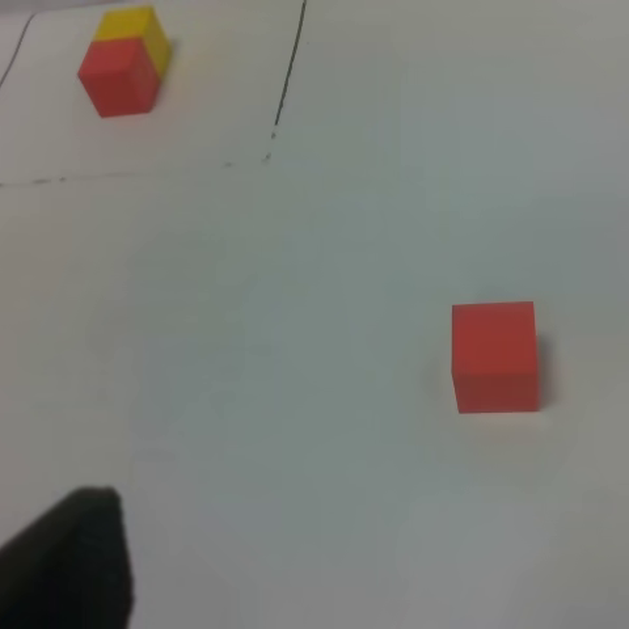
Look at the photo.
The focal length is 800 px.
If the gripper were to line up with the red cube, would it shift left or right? The answer is right.
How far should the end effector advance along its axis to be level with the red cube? I'd say 23.6 cm.
